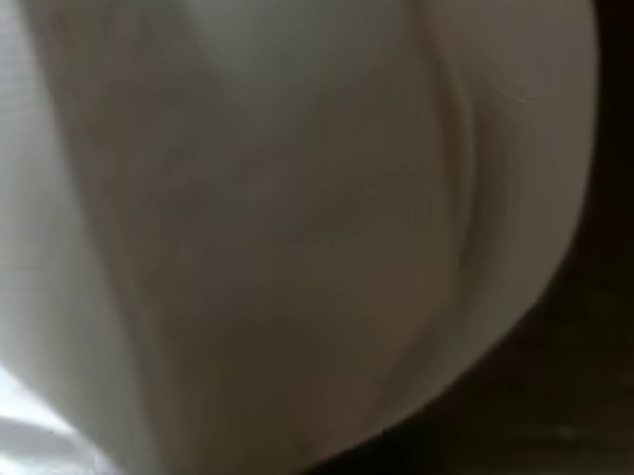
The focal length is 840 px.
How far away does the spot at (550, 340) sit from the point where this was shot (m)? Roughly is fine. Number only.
0.08
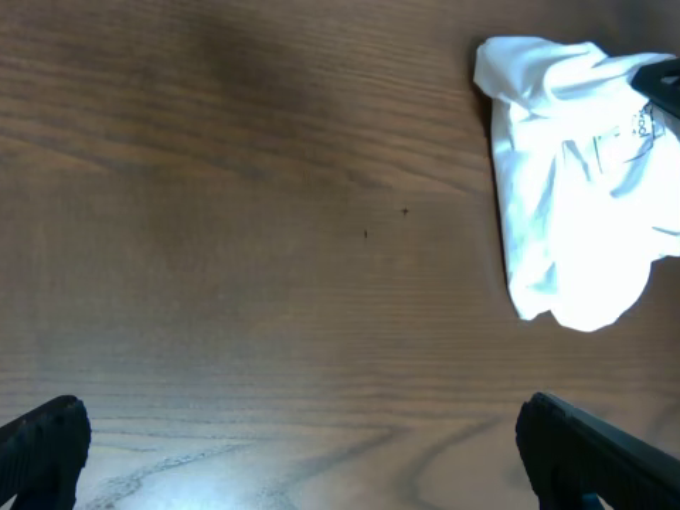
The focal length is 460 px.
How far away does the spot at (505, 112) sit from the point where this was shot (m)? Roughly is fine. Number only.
0.37
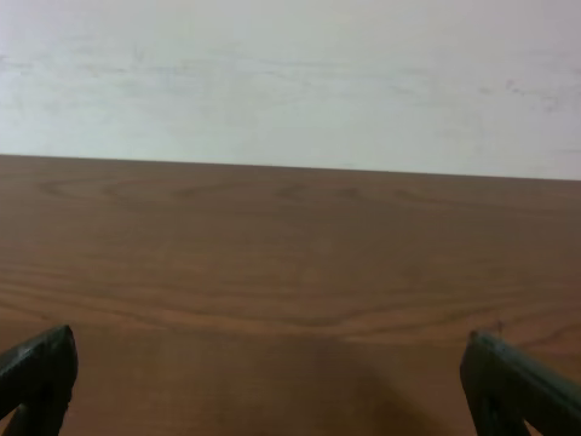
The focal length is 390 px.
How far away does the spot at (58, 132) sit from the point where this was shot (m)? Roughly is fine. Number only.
0.59
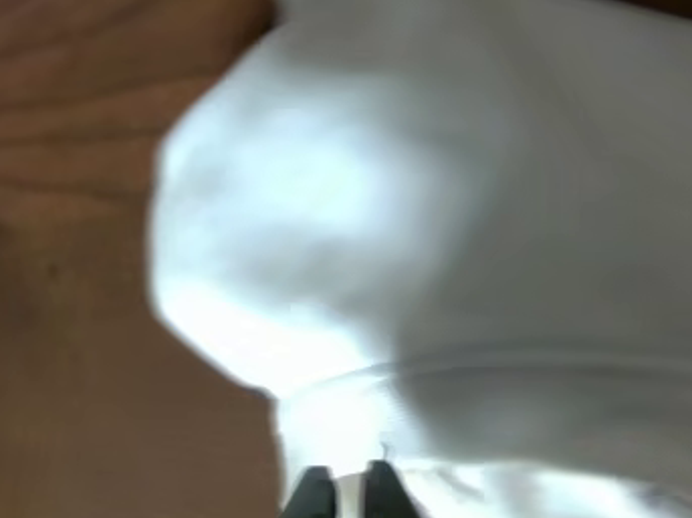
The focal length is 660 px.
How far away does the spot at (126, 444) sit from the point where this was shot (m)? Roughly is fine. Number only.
0.28
